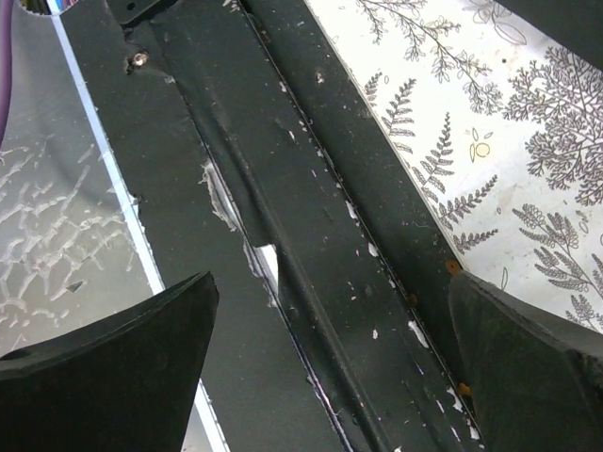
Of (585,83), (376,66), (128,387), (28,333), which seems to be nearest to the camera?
(128,387)

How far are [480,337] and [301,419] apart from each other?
4.93 inches

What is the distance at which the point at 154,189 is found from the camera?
26.1 cm

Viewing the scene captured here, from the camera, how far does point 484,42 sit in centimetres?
21.6

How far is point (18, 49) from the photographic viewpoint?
0.33 m

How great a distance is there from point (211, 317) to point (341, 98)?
15.4cm

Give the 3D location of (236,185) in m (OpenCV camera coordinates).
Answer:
(-0.038, -0.024, 0.246)

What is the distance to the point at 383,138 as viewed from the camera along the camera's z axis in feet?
0.76

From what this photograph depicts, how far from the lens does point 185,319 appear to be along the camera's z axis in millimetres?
122

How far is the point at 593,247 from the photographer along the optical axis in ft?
0.60

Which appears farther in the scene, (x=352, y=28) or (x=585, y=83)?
(x=352, y=28)

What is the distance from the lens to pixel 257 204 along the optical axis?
240mm

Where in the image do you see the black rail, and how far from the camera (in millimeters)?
[307,188], 232 millimeters

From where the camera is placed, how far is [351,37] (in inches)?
9.53

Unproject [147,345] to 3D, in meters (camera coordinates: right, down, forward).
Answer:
(-0.036, 0.028, 0.099)

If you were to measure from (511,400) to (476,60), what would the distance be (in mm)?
186

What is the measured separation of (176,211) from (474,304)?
18.8 centimetres

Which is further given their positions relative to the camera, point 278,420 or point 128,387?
point 278,420
